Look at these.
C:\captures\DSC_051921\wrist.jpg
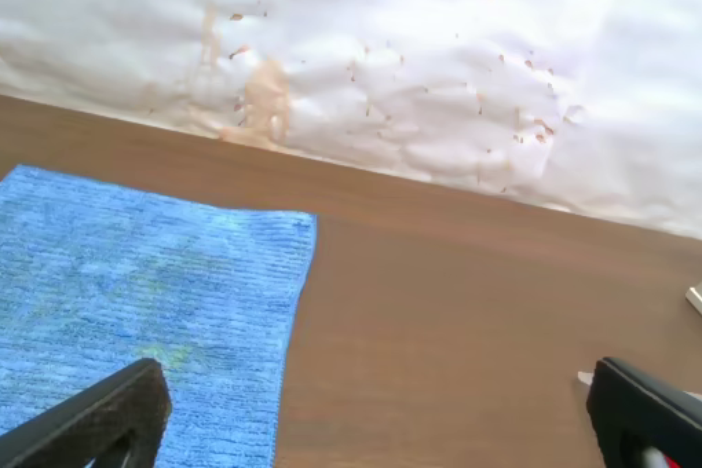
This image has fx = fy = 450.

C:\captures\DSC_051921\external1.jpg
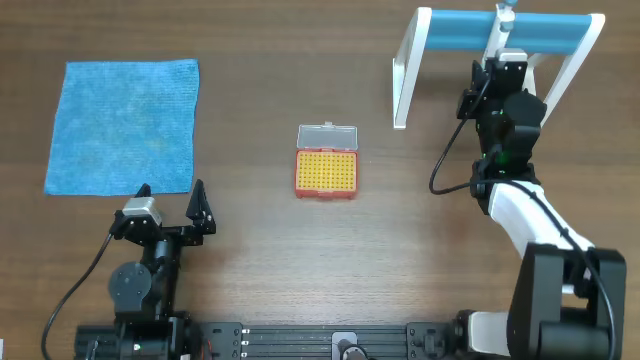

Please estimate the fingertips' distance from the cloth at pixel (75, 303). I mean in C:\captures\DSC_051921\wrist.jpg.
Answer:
29.5 centimetres
